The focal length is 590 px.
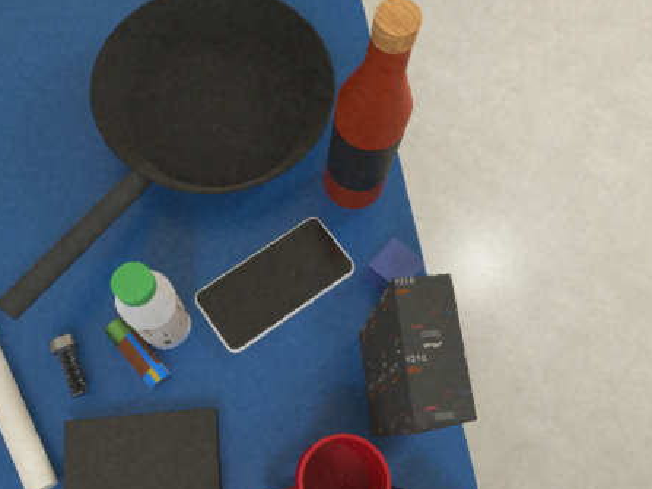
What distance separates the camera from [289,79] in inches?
25.05

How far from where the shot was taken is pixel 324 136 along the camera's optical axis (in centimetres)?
62.0

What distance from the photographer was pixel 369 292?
56.3 centimetres

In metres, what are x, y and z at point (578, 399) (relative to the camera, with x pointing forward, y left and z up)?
(1.188, -0.496, -0.306)

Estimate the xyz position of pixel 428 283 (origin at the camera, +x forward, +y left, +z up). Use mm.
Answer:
(391, -67, -26)

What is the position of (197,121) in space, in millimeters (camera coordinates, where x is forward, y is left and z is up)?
(610, 133, 127)

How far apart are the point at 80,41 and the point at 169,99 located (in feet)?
0.42

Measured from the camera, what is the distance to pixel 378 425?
47.9cm

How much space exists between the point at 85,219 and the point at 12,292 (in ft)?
0.29

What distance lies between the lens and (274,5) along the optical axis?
0.62 meters

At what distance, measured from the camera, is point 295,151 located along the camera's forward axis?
594 millimetres

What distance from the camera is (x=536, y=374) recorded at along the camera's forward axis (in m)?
1.20

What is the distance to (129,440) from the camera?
18.67 inches

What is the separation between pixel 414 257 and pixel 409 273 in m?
0.02

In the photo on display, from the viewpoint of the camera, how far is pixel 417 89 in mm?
1417
